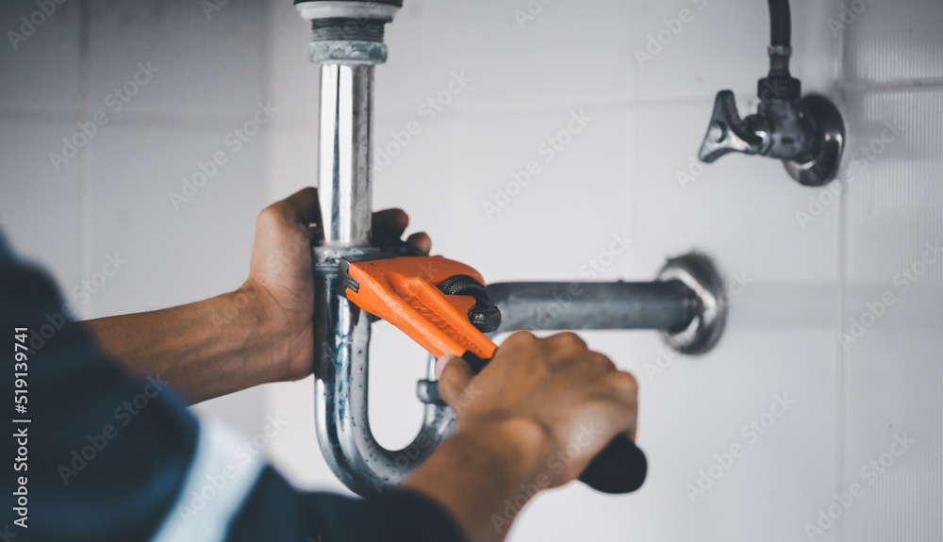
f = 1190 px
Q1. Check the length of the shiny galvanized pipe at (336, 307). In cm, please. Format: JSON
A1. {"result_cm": 26.6}

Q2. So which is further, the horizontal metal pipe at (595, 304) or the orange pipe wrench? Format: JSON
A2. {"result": "horizontal metal pipe"}

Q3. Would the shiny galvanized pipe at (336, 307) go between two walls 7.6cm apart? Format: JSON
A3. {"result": true}

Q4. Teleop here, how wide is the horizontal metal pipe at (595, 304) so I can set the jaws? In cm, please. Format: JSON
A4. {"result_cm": 3.1}

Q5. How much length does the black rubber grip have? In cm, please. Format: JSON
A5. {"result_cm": 11.2}

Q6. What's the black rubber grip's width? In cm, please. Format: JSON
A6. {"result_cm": 3.0}

